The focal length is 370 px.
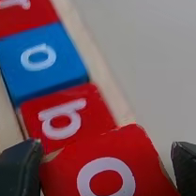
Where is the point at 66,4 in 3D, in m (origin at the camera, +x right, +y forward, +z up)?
(-0.015, 0.177, 0.044)

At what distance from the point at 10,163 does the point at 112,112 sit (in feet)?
0.204

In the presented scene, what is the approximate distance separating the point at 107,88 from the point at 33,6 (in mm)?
52

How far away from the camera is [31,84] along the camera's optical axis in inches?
5.51

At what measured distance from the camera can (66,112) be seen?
0.433ft

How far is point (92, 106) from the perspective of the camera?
135 mm

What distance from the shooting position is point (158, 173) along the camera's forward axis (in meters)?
0.092

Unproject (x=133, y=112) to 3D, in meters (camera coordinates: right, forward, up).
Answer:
(0.014, 0.147, -0.006)

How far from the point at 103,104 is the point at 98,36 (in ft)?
0.146

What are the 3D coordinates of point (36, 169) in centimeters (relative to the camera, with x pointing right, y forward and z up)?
(-1.5, 8.8, -1.7)

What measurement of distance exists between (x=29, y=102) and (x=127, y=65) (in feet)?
0.159

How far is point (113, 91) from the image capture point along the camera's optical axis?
0.150m

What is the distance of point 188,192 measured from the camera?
89mm

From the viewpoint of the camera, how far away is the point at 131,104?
14.9cm

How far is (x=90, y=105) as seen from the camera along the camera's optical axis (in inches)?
5.32

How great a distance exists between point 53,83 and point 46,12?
40mm

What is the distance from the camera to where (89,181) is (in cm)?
9.1

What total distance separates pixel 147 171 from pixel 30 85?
0.065 metres
